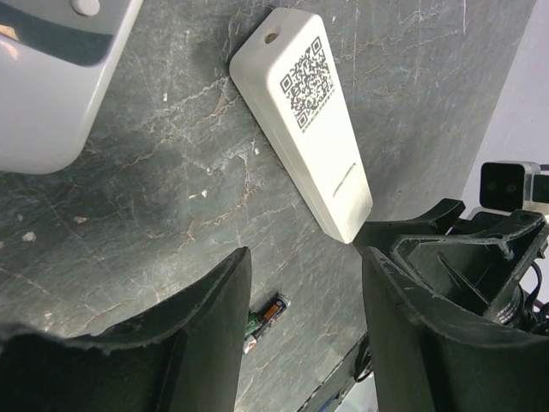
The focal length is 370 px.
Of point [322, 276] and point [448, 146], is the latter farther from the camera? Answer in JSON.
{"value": true}
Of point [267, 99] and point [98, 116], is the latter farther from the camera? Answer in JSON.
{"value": false}
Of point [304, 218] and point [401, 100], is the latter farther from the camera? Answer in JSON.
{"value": true}
